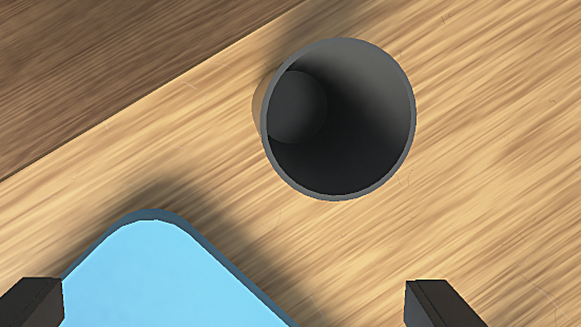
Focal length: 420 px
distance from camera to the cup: 278 mm
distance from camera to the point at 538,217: 335 mm
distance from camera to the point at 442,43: 304 mm
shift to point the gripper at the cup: 58 mm to the right; 12 mm up
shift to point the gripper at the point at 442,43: 139 mm to the right; 61 mm up
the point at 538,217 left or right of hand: right
